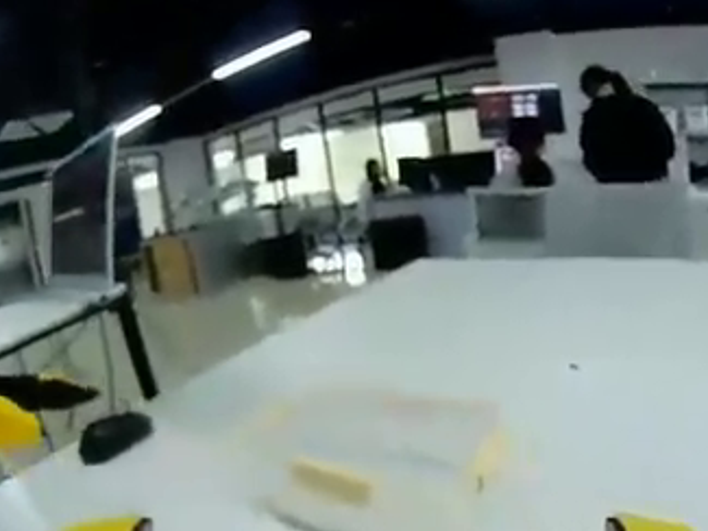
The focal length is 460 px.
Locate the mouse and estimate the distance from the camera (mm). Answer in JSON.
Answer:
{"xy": [114, 434], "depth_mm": 447}

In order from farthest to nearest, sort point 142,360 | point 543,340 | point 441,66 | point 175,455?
point 441,66 > point 142,360 > point 543,340 > point 175,455

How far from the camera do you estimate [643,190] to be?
115.6cm

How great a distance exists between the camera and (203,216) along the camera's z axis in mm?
5279

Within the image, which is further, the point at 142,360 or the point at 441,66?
the point at 441,66

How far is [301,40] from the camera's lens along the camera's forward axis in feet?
13.993

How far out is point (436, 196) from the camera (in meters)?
4.284

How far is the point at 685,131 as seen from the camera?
395.0 cm

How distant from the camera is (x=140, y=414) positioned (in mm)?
494

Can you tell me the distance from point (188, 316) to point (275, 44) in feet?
9.190

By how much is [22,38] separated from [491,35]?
16.000 feet

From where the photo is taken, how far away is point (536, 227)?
2064 mm

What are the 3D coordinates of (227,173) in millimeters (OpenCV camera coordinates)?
(-1628, -1211, 5745)

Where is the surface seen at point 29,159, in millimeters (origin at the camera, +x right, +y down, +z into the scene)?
(-3850, -1340, 4408)

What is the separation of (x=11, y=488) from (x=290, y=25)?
4758 mm

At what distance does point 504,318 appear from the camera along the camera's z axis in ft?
2.255

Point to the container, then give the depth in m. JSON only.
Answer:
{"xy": [388, 466], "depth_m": 0.373}

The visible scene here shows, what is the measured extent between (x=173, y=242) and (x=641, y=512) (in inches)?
193.51

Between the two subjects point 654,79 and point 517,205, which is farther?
point 654,79
